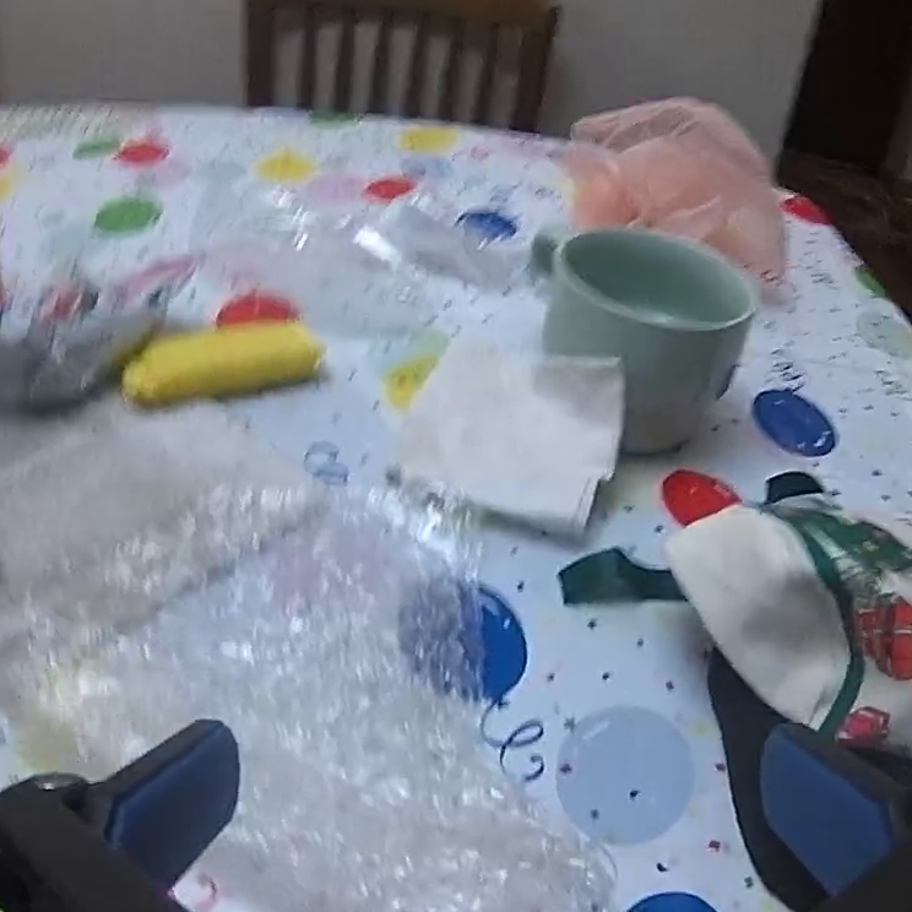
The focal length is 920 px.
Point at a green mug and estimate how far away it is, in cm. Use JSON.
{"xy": [646, 335], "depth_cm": 34.1}
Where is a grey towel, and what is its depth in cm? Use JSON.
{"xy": [39, 531], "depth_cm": 30.3}
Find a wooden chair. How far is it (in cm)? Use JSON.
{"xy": [401, 41], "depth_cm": 117.4}
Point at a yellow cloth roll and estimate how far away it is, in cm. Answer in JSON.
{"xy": [223, 365], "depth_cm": 37.1}
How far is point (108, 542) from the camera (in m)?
0.31
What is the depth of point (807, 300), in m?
0.53
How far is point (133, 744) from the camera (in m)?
0.26
